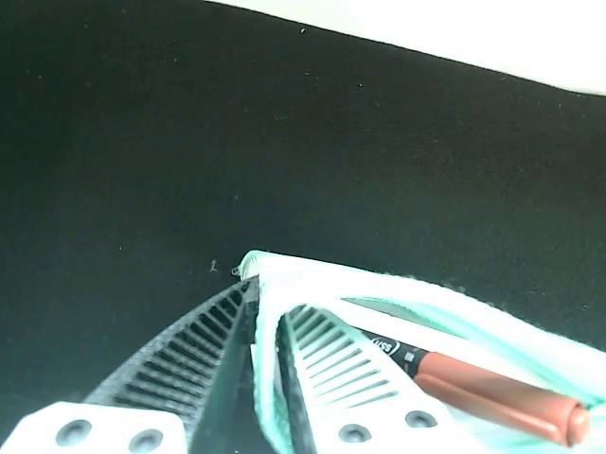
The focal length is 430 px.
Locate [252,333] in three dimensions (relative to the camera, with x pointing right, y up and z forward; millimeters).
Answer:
(-14, -32, 123)

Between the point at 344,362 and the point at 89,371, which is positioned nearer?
the point at 344,362

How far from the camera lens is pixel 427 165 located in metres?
0.312

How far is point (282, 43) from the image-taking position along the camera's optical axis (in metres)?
0.317

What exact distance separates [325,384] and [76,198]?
0.810ft

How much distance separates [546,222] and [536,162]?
4.7cm

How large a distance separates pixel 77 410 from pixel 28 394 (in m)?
0.225

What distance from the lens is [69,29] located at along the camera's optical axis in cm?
30.0

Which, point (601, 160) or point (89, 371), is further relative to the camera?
point (601, 160)

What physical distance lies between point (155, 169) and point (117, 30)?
0.351 feet

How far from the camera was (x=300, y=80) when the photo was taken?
12.33 inches

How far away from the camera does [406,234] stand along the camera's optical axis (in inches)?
11.78

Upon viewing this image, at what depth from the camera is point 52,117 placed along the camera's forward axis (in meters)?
0.286

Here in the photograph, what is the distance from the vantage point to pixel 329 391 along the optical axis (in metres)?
0.086

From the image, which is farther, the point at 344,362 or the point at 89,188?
the point at 89,188

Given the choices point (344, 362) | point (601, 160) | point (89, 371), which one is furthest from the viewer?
point (601, 160)

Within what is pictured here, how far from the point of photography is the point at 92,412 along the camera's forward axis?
0.073 metres

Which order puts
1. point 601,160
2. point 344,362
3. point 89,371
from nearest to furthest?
point 344,362 < point 89,371 < point 601,160

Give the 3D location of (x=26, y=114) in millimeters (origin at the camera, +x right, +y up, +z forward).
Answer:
(-184, 72, 285)

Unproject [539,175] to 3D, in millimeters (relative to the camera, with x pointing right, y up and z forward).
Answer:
(177, 36, 322)

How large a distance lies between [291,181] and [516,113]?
18.4cm

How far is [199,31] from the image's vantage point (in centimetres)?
31.1

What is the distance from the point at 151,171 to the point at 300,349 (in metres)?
0.222
